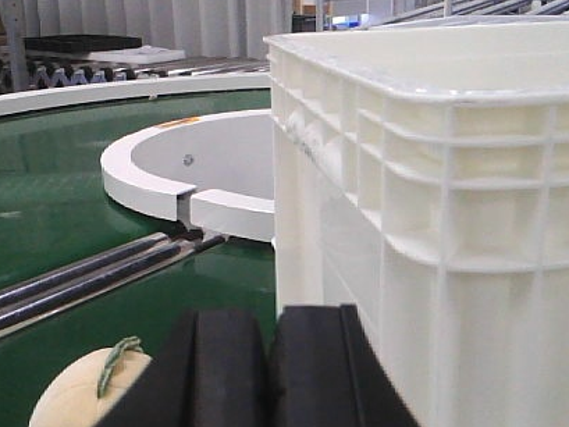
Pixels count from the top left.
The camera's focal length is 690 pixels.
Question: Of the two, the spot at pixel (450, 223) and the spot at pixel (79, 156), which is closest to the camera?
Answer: The spot at pixel (450, 223).

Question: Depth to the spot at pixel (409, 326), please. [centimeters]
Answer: The depth is 22.1 cm.

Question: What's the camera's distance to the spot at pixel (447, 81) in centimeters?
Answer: That's 46.4 cm.

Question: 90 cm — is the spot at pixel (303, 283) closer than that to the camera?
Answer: Yep

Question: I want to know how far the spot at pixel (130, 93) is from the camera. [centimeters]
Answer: Its depth is about 161.4 cm.

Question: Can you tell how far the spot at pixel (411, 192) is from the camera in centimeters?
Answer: The depth is 20.7 cm.

